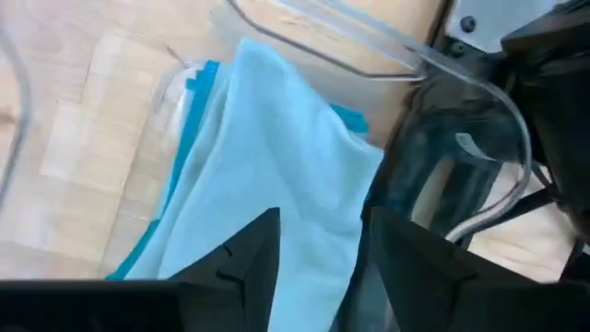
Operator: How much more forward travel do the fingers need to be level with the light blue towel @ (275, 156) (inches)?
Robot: about 2.8 in
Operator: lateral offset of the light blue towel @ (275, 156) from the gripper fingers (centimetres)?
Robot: 2.3 cm left
